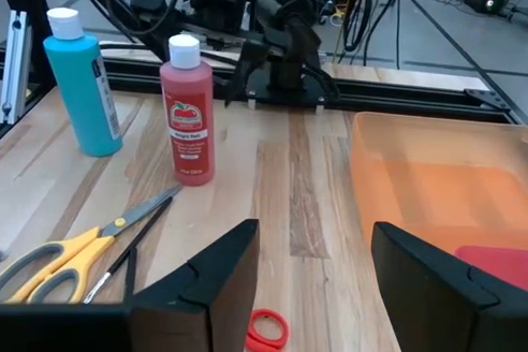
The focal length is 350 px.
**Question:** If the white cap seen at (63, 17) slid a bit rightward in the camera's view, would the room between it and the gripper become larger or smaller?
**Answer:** smaller

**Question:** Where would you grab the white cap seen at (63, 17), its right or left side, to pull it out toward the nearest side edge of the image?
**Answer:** left

